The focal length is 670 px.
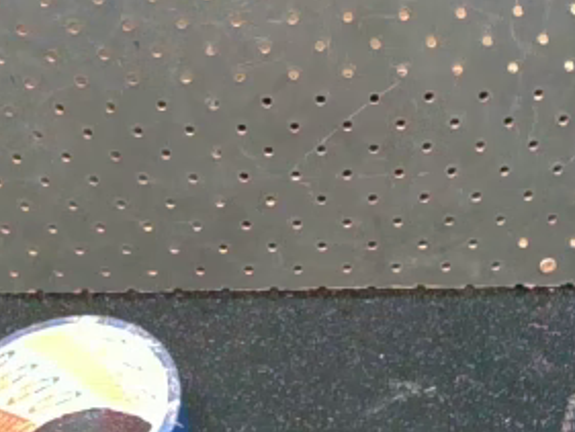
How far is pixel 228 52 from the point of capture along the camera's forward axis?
0.313 metres

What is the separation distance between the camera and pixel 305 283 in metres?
0.361

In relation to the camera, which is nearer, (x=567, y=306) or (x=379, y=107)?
(x=379, y=107)

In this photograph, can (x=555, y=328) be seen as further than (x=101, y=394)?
Yes

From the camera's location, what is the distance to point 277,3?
305 mm

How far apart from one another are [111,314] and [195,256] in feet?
0.177

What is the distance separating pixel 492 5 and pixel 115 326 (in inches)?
8.46

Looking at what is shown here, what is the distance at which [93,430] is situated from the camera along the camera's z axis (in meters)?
0.287

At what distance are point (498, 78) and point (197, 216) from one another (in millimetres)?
161

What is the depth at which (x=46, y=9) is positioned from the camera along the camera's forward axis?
0.307 m

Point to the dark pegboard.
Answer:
[254, 74]

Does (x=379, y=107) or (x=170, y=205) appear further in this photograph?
(x=170, y=205)

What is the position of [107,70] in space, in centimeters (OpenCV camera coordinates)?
(-8.7, -7.0, 31.8)

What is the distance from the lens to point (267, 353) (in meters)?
0.327

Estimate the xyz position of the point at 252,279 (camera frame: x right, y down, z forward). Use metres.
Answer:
(-0.019, 0.034, 0.360)

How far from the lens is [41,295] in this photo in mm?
366

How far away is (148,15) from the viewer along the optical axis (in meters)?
0.307

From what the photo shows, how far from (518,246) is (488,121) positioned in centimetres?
6.9
